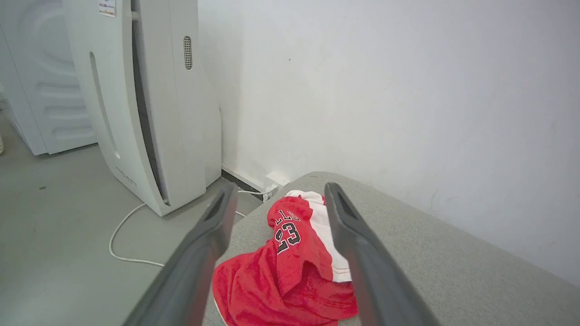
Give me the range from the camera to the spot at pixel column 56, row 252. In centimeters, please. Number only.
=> 67.5
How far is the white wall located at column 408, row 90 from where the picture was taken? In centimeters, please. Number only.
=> 54.3
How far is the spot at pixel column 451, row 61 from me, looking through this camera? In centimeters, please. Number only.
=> 47.4
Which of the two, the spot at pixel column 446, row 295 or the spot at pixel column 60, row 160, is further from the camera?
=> spot at pixel column 60, row 160
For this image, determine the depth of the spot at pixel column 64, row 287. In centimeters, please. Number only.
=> 59.5
